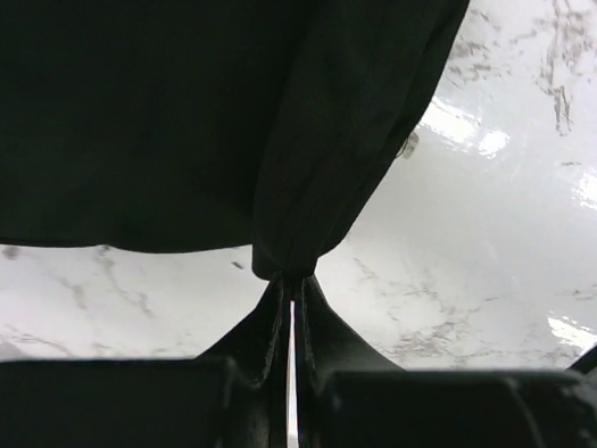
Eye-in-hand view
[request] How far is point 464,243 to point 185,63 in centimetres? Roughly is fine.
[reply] 13 centimetres.
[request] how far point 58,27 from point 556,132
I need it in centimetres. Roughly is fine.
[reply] 18 centimetres.
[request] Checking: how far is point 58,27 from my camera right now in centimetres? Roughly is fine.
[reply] 15 centimetres.
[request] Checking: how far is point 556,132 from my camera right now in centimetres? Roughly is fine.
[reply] 16 centimetres.
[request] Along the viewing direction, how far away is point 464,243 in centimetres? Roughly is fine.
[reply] 19 centimetres.
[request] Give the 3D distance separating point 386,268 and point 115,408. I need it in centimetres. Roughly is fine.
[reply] 18 centimetres.
